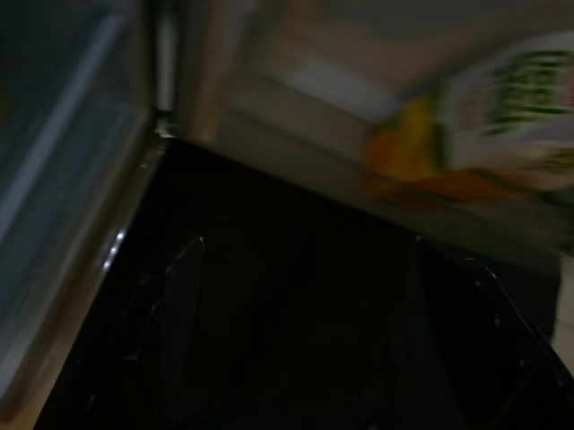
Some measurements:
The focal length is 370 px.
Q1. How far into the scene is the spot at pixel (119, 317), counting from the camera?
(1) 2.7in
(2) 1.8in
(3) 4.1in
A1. (1)

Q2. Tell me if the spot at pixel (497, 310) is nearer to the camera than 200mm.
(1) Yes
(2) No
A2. (1)

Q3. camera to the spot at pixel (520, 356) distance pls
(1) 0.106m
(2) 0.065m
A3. (2)

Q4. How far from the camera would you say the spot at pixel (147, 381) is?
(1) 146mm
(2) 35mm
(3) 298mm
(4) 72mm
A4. (4)

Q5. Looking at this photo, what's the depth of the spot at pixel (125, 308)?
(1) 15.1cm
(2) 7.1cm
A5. (2)

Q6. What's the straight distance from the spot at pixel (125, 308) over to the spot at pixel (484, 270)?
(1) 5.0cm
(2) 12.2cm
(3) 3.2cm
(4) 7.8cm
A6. (4)

